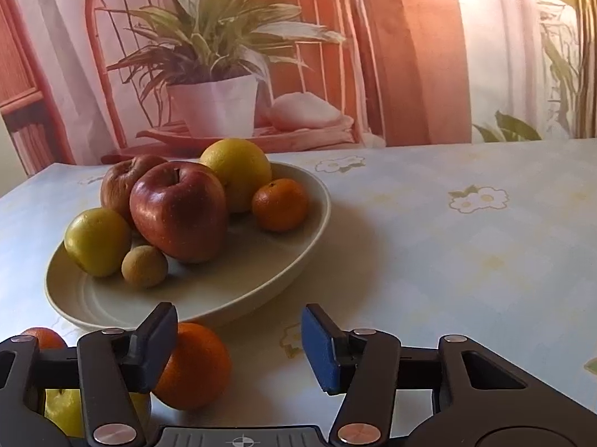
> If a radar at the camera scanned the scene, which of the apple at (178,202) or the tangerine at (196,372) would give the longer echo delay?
The apple
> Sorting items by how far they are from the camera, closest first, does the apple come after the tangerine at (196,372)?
Yes
